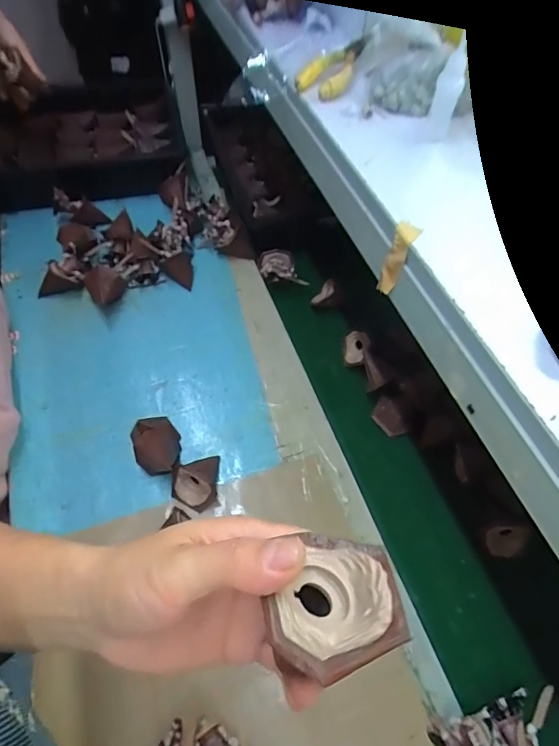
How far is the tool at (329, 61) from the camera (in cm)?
45.5
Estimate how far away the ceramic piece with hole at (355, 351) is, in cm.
70.3
